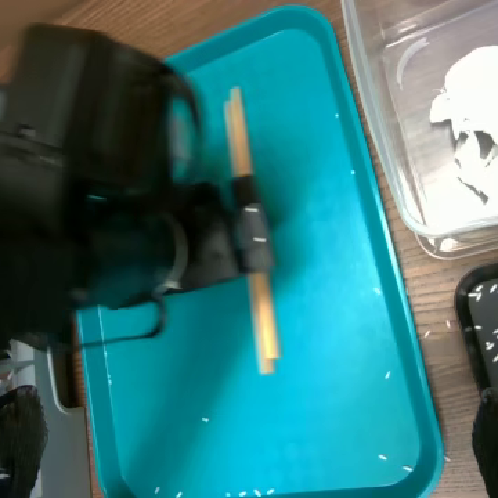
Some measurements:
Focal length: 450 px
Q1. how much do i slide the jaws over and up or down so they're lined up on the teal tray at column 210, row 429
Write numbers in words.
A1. two inches left / nine inches down

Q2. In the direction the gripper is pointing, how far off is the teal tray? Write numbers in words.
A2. eight inches

